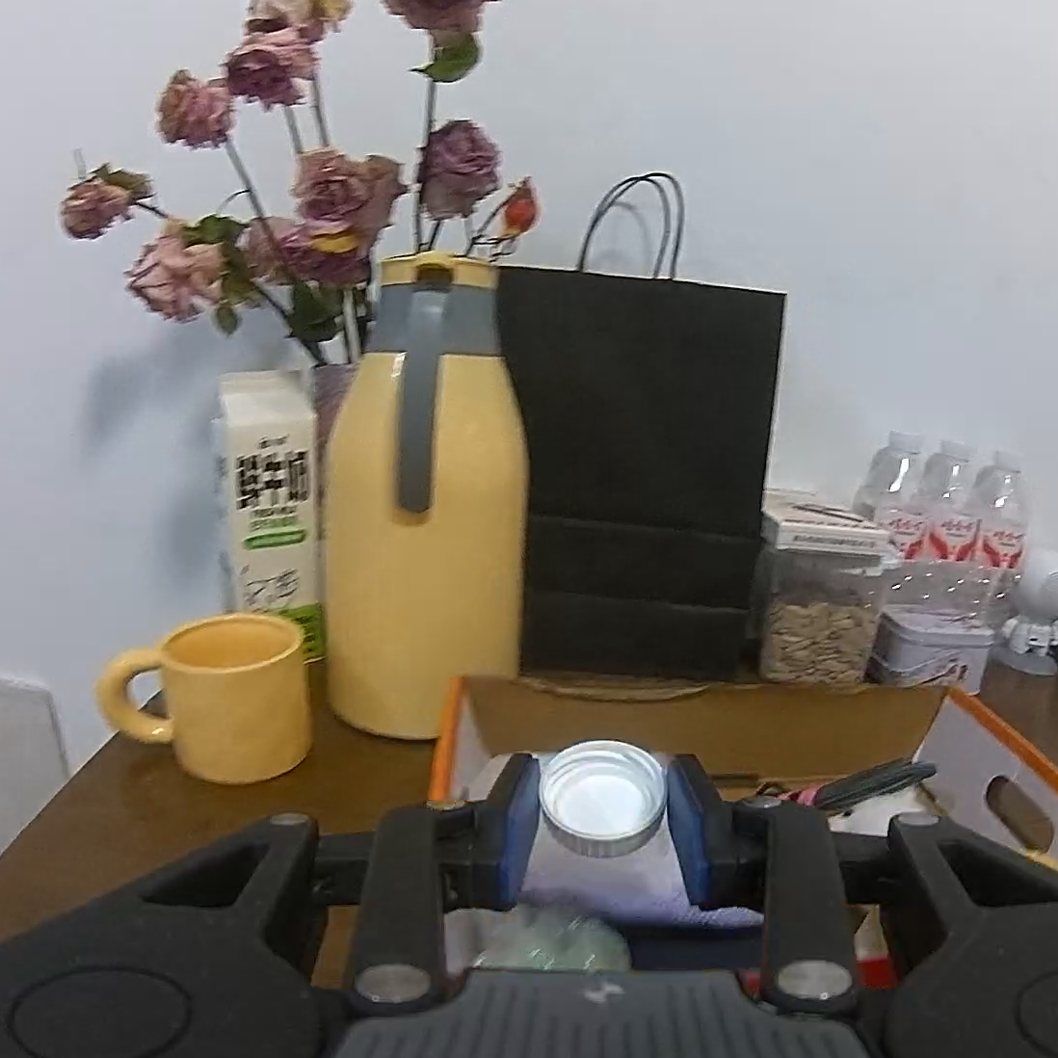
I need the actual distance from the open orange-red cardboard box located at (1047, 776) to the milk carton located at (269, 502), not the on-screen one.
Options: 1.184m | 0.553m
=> 0.553m
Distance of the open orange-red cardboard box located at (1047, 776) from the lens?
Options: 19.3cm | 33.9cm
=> 33.9cm
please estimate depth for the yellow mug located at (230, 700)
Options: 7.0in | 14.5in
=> 14.5in
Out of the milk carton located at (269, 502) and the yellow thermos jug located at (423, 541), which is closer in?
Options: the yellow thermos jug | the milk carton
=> the yellow thermos jug
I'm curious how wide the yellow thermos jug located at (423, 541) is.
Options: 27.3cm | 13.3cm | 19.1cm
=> 13.3cm
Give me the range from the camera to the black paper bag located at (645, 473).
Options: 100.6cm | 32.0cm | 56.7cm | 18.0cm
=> 56.7cm
